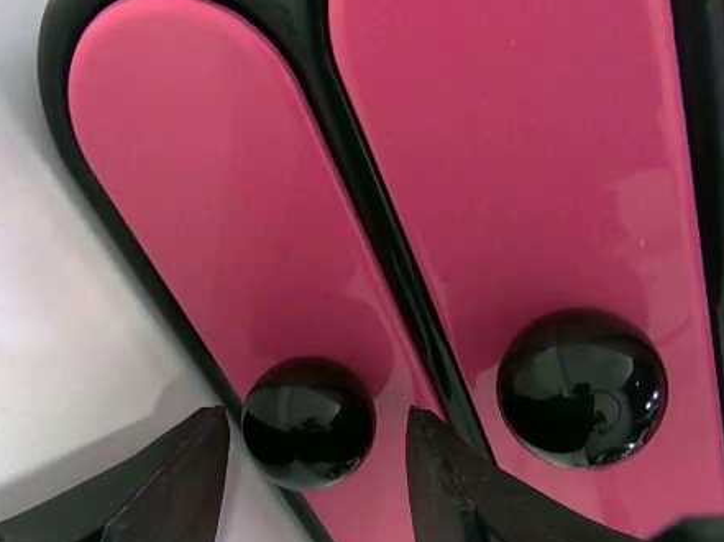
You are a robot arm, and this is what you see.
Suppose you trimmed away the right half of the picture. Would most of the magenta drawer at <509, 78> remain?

no

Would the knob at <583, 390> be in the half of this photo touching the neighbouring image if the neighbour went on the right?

yes

